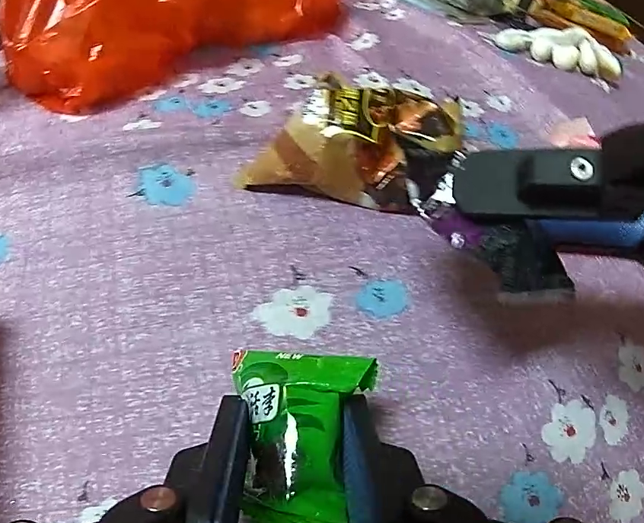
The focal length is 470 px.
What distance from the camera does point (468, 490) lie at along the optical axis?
0.125 m

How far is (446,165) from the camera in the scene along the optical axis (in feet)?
0.439

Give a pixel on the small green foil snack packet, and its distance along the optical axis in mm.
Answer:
[297,437], 109 mm

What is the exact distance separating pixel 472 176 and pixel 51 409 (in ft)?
0.470

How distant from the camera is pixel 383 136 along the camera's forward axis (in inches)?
7.74

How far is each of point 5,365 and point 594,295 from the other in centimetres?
23.8

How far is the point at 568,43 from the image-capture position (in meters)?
0.370

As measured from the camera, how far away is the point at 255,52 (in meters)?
0.299

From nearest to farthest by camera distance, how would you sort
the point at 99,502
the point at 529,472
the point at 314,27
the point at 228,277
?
the point at 99,502
the point at 529,472
the point at 228,277
the point at 314,27

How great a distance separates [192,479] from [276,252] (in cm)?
11.0

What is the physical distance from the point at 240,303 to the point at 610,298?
0.163 m

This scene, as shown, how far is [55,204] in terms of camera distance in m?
0.186

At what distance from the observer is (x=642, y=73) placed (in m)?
0.415

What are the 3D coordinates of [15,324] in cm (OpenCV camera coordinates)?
(-11.0, 2.1, 14.2)

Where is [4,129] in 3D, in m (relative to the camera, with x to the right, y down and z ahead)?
(-0.183, -0.081, 0.222)

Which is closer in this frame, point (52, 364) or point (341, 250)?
point (52, 364)

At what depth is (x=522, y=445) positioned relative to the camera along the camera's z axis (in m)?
0.136

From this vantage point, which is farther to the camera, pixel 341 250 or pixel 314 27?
pixel 314 27
